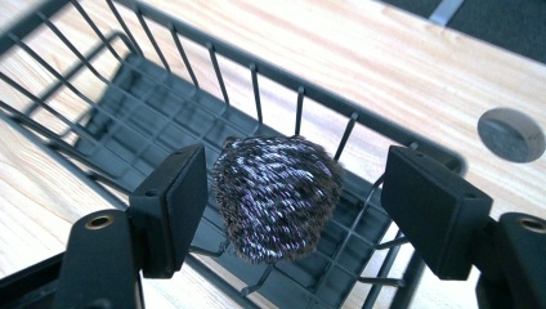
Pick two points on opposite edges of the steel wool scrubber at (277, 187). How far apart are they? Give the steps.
Real span ≈ 5.0 cm
Edge pixels: (277, 137), (277, 260)
Span in the image = 260 - 137 = 123 px
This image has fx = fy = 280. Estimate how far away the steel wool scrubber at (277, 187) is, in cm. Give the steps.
Depth = focal length · real span / span in the image = 280 · 5.0 / 123 = 11.4 cm
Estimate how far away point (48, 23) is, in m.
0.16
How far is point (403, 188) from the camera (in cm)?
9.0
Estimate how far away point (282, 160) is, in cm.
11.2
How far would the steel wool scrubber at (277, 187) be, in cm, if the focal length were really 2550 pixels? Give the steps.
Depth = focal length · real span / span in the image = 2550 · 5.0 / 123 = 103.7 cm
